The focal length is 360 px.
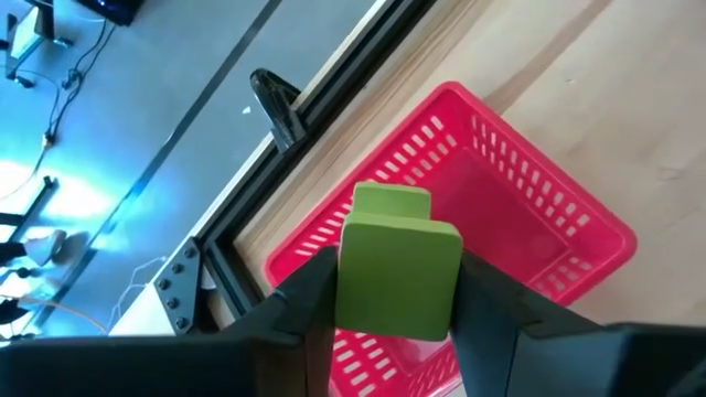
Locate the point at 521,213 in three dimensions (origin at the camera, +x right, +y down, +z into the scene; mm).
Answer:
(96, 7, 206)

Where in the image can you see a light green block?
(399, 277)

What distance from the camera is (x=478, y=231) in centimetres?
21.7

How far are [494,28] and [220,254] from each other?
0.859 feet

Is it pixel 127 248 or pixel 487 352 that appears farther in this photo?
pixel 127 248

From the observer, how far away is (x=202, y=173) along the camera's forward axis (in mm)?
1673

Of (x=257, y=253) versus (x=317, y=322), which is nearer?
(x=317, y=322)

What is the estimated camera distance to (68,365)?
0.116 ft

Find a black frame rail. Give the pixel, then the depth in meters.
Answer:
(340, 90), 0.268 meters

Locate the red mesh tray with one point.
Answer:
(552, 222)

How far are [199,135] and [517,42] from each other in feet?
5.738

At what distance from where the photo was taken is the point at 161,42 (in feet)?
6.620

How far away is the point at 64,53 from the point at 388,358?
10.887 ft

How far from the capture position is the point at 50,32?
96.34 inches

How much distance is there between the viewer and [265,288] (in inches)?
11.28

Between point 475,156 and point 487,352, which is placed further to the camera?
point 475,156

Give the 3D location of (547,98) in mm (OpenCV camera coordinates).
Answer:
(116, -62, 213)

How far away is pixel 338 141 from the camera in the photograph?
27.8 centimetres

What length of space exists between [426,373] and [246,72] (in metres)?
1.699

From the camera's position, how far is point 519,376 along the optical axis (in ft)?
0.199
